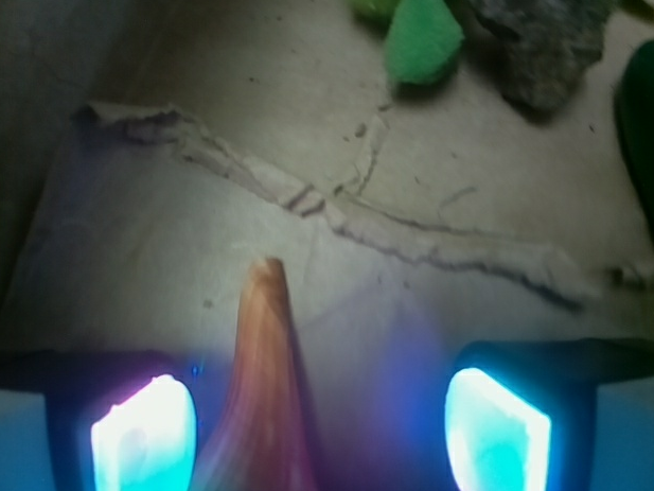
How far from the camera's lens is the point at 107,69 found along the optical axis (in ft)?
0.293

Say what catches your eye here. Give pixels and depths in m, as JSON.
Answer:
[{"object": "shell", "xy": [265, 386], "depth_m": 0.070}]

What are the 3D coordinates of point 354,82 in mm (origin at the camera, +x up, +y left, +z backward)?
(43, -7, -93)

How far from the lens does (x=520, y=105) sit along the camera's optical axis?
91mm

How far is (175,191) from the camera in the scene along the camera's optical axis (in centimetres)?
8.0

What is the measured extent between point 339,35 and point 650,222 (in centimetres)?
9.4

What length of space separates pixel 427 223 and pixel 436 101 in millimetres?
34

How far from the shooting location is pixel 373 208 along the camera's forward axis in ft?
0.269

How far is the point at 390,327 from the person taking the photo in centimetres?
7.4

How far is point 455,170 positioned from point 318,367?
0.184 ft

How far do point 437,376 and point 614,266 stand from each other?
50 mm

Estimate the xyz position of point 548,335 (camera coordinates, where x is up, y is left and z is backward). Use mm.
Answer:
(-19, -47, -73)

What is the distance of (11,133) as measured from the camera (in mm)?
74

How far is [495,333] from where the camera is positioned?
7.3 cm

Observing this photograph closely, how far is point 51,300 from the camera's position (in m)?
0.073
